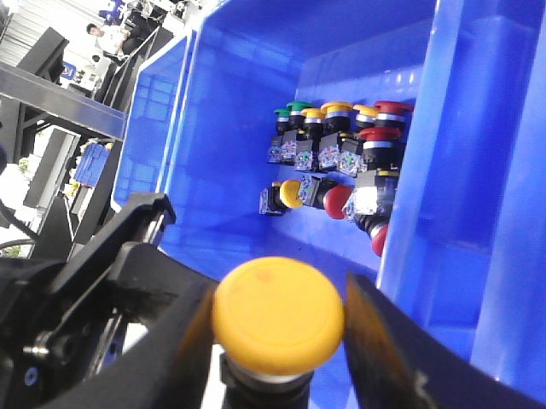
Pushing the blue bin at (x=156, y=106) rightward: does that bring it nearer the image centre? yes
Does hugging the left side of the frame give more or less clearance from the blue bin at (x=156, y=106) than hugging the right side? less
